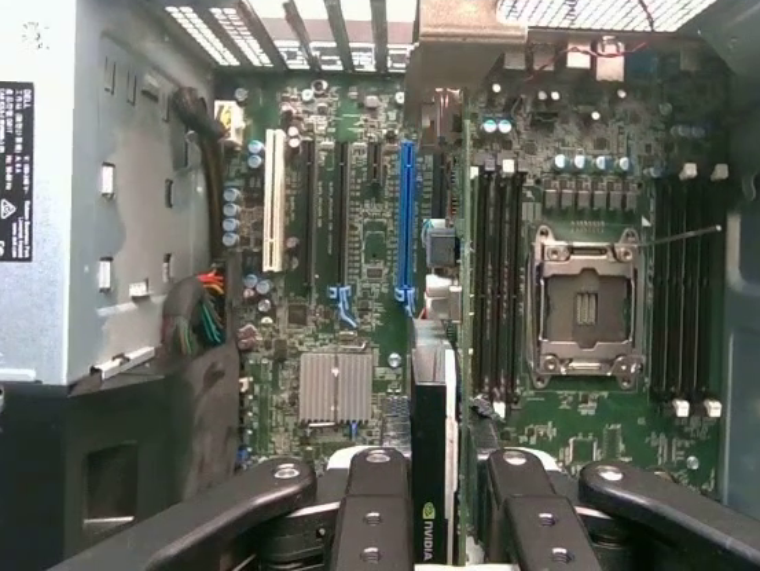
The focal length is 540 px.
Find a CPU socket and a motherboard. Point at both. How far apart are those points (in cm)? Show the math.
CPU socket: pixel (582, 282), depth ≈ 34.3 cm
Motherboard: pixel (544, 223), depth ≈ 34.4 cm
Offset in the image plane ≈ 4.4 cm
Depth offset = 34.4 − 34.3 = 0.1 cm
Straight-line distance = √(offset in the image plane² + depth offset²) = √(4.4² + 0.1²) = 4.4 cm
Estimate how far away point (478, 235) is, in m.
0.34
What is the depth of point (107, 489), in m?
0.21
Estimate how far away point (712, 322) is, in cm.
34.7
